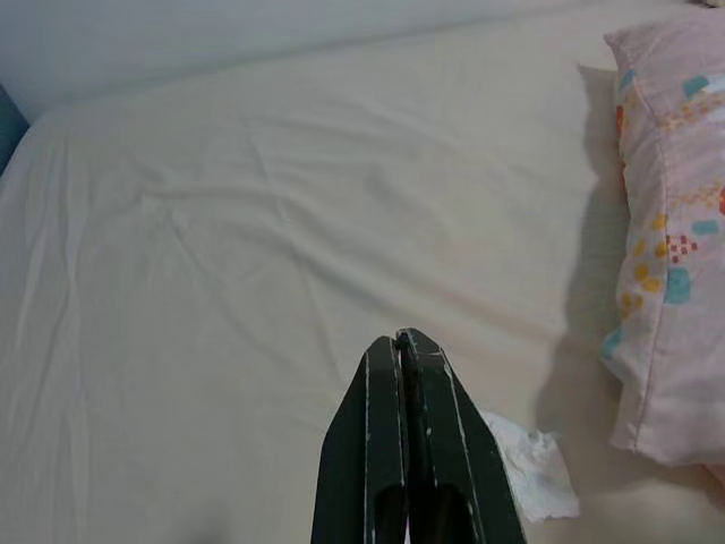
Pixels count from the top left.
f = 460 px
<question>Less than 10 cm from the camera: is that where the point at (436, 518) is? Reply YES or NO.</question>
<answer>YES</answer>
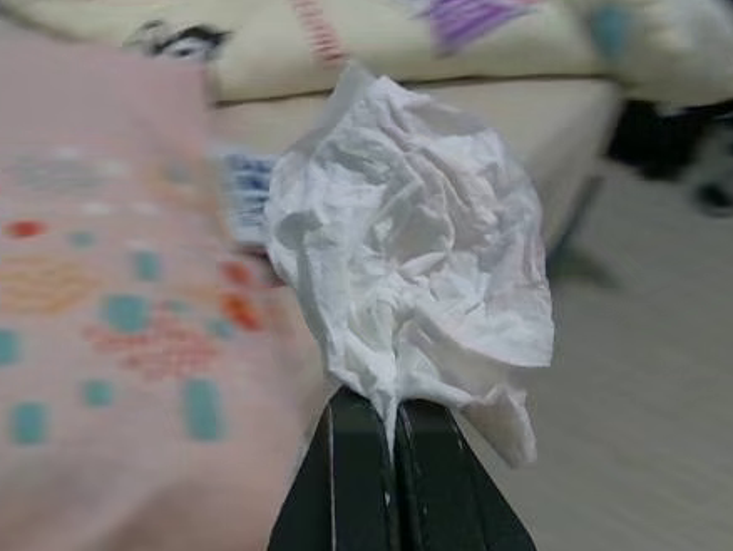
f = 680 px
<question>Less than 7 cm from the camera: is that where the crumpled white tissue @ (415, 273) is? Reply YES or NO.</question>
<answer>NO</answer>
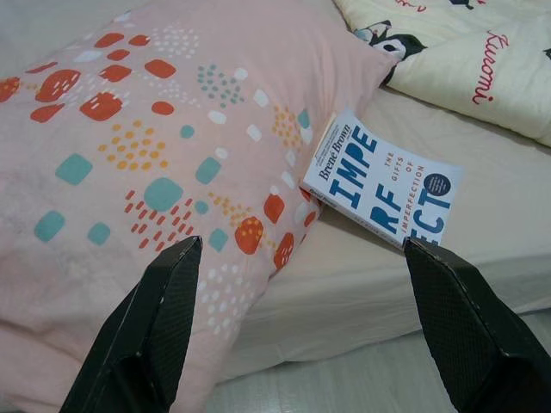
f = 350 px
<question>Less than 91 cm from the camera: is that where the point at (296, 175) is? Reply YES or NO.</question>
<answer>YES</answer>
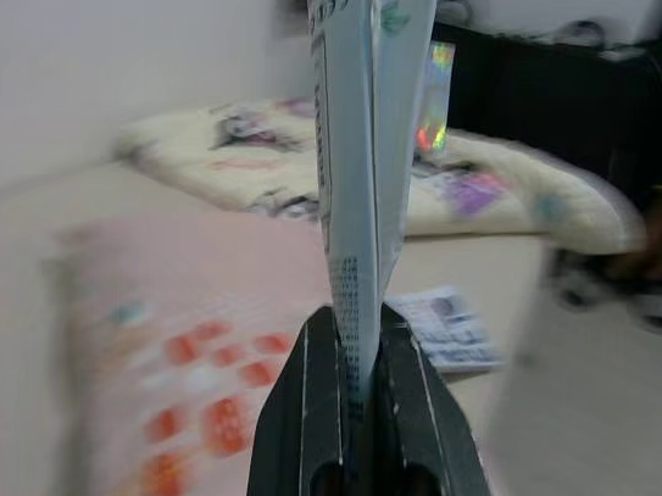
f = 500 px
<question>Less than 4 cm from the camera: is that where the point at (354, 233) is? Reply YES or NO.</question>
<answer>NO</answer>
